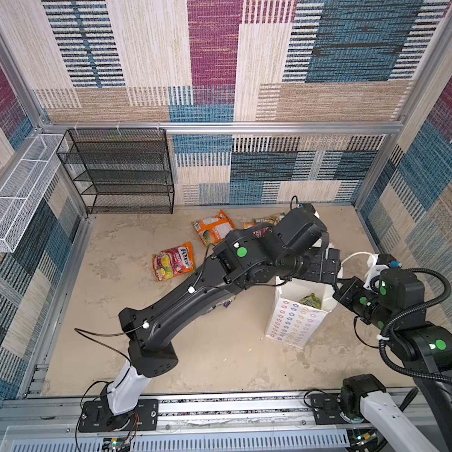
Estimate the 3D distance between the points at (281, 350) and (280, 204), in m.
0.66
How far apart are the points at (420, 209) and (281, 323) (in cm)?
60.2
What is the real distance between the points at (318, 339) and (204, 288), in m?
0.61
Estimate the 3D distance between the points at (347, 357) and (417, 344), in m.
0.44
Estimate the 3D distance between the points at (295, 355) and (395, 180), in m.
0.72
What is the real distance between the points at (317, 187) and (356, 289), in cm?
71.3
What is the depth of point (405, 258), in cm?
99.6
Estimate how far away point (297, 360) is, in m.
0.84
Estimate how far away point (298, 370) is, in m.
0.82
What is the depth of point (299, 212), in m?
0.43
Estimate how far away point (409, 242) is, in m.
0.97
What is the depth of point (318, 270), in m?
0.52
